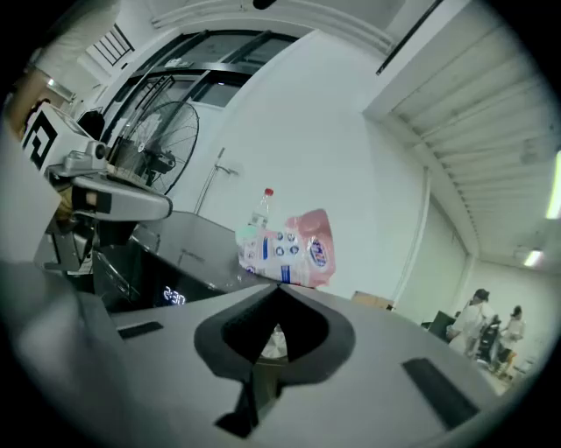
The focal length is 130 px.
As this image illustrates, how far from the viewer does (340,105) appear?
3.294 feet

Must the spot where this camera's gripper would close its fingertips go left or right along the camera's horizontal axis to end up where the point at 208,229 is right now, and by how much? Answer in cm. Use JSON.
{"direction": "left", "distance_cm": 28.1}

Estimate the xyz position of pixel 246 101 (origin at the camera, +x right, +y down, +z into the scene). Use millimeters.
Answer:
(-307, -1060, 917)

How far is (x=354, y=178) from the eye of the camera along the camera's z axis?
1.019m

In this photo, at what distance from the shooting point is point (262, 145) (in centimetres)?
93.9

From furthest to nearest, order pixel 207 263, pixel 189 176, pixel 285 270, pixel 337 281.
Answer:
pixel 337 281 > pixel 189 176 > pixel 285 270 > pixel 207 263

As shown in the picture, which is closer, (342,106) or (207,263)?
(207,263)

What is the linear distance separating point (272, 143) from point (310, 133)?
1.132ft

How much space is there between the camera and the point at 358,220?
1024 mm

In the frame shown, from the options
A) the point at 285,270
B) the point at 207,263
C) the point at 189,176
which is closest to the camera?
the point at 207,263

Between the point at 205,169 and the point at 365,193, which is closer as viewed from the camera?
the point at 205,169

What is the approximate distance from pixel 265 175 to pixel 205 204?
492 mm

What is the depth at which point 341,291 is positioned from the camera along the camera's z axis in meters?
1.006

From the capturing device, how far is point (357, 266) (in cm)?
102.3

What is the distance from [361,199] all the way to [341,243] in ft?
1.374

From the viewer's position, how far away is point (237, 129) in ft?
3.002

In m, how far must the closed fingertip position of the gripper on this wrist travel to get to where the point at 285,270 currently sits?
0.183

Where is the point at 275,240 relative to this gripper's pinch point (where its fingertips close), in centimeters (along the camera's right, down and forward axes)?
(-0.6, -1.0, 18.6)

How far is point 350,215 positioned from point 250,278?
1.003 meters

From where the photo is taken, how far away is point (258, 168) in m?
0.938

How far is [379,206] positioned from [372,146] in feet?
1.976

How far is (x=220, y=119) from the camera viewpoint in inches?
35.25

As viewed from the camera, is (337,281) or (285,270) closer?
(285,270)

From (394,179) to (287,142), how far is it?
1127mm

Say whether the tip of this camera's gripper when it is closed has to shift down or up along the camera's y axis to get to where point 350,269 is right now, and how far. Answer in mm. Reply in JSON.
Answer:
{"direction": "down", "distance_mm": 359}

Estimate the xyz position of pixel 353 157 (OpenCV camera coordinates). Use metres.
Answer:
(0.639, -0.558, 1.018)

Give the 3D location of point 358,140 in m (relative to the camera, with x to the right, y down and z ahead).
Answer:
(0.720, -0.757, 1.024)
